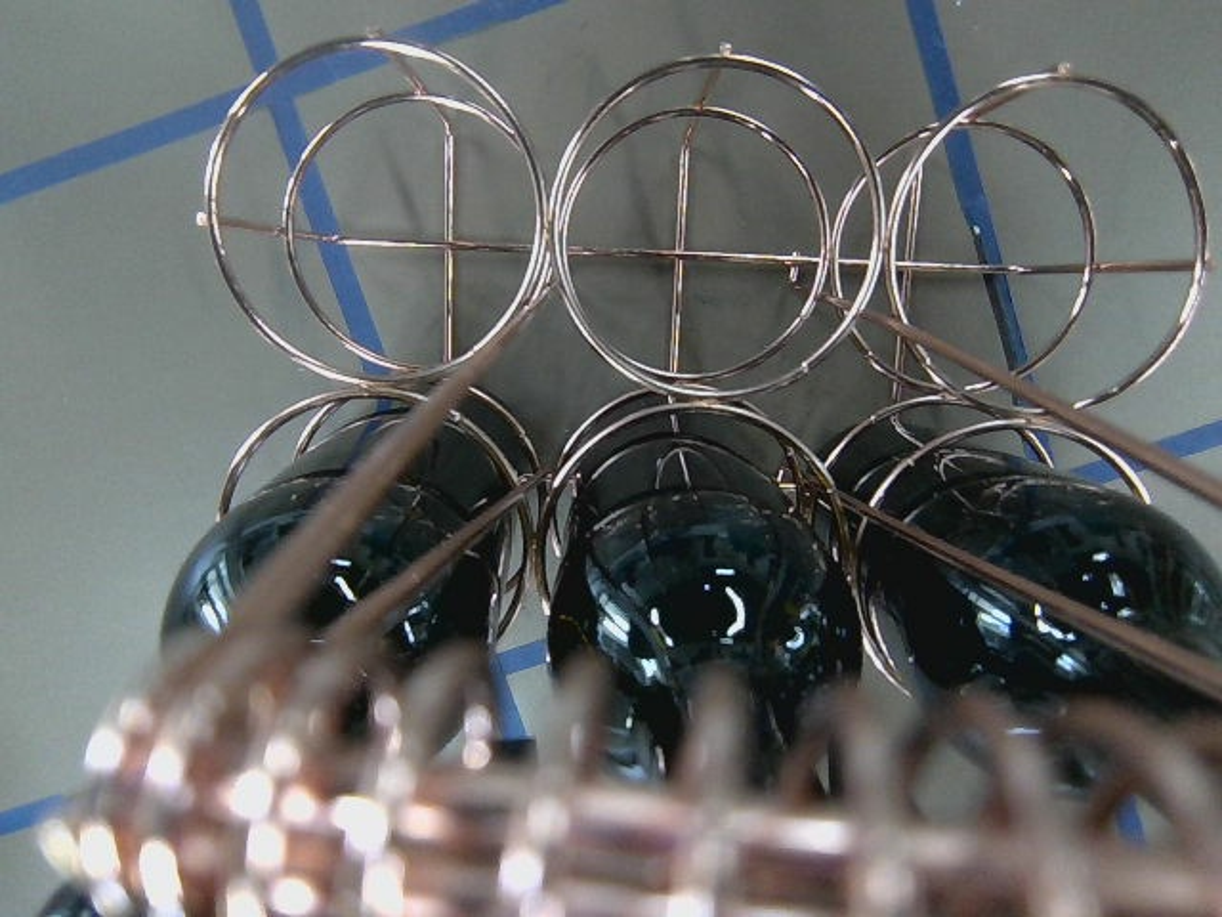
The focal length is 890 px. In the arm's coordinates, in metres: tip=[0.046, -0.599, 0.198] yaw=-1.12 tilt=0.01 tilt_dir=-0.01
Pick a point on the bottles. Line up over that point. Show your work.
Bottles: pixel (697, 595)
Spot straight below the gripper: (678, 767)
Gap right in the image ≈ 0.005 m
Gap up in the image ≈ 0.026 m
Image right, in the arm's axes = (cos(yaw), sin(yaw)) = (cos(-1.12), sin(-1.12)) = (0.436, -0.900)
Image up, in the arm's axes = (-sin(yaw), cos(yaw)) = (0.900, 0.436)
Move = gap right × image right + gap up × image up = 0.005 × (0.436, -0.900) + 0.026 × (0.900, 0.436) = (0.026, 0.007) m
New position = tip + move = (0.046, -0.599) + (0.026, 0.007) = (0.072, -0.592) m
Length of the move = √(0.026² + 0.007²) = 0.027 m
Lined up before moving (within 0.02 m)? 0.027 ≥ 0.02, so no
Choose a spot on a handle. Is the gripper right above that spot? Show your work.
Handle: pixel (575, 824)
Spot straight below the gripper: (678, 767)
Gap right in the image ≈ -0.017 m
Gap up in the image ≈ 0.016 m, after correcting for the viewing angle (in raw pixels, the point is below the landing spot)
Image right, in the arm's axes = (cos(yaw), sin(yaw)) = (cos(-1.12), sin(-1.12)) = (0.436, -0.900)
Image up, in the arm's axes = (-sin(yaw), cos(yaw)) = (0.900, 0.436)
Move = gap right × image right + gap up × image up = -0.017 × (0.436, -0.900) + 0.016 × (0.900, 0.436) = (0.007, 0.022) m
New position = tip + move = (0.046, -0.599) + (0.007, 0.022) = (0.053, -0.577) m
Length of the move = √(0.007² + 0.022²) = 0.023 m
Lined up (within 0.02 m)? 0.023 ≥ 0.02, so no
